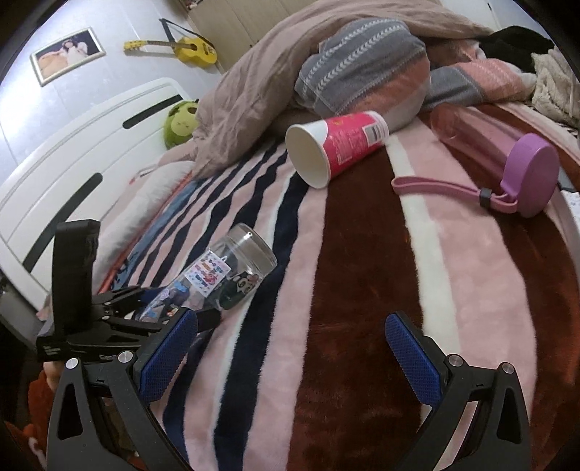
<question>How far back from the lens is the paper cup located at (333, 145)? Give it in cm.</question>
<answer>21.4 centimetres</answer>
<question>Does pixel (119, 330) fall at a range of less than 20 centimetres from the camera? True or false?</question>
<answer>True</answer>
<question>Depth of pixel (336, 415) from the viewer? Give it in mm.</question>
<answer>98 millimetres</answer>
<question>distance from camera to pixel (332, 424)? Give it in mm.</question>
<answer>95 millimetres</answer>
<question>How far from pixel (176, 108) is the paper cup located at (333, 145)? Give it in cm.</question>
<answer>124.4 centimetres</answer>
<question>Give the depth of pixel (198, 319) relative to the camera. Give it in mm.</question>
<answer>161 millimetres</answer>
